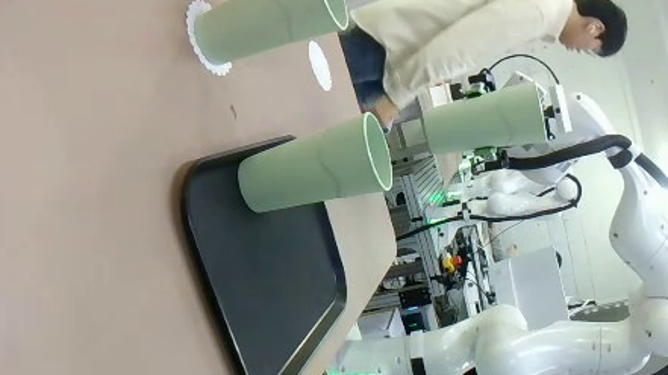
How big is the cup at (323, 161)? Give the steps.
Real size: about 17.1 cm
Edges: (239, 176), (388, 150)
Apparent size = sqrt((388 - 239)^2 + (176 - 150)^2) = 151 px
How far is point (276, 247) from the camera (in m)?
0.657
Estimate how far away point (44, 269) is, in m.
0.322
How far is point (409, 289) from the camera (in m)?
2.786
